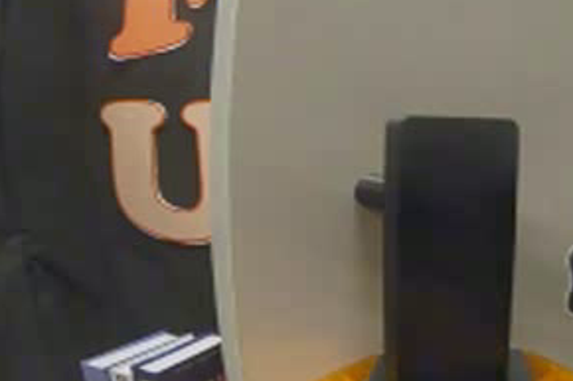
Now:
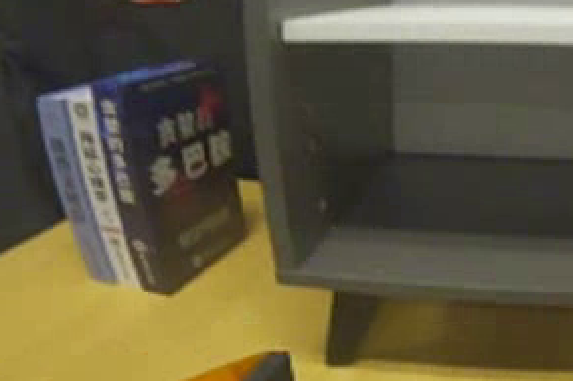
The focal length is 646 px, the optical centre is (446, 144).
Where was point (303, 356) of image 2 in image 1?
out of view
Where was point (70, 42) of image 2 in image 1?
[89, 254]
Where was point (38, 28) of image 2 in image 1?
[59, 233]
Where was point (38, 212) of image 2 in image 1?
out of view
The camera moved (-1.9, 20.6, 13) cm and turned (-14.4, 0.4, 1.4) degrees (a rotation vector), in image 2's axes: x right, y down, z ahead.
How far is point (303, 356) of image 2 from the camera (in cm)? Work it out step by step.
Match in image 1: out of view, so can't triangulate
Depth by eye ≈ 57.2 cm
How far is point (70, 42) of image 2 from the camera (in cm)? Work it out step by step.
Match in image 1: (89, 254)
Lens distortion: too large to triangulate
Depth by eye ≈ 106.3 cm
